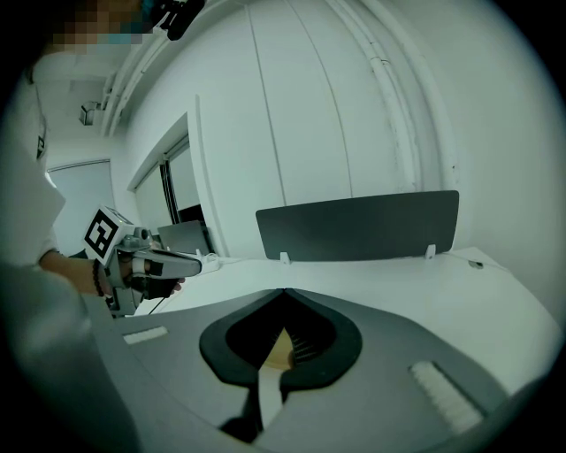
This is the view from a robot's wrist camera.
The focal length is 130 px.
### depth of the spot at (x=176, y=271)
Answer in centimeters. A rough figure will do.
16 centimeters

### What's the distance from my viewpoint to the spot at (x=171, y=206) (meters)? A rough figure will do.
1.24 meters

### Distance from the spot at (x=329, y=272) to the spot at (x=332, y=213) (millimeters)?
218 millimeters

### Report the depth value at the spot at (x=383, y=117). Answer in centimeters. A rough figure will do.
38 centimeters

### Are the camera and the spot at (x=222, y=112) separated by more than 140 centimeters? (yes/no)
no

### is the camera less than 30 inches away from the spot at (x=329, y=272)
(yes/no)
yes

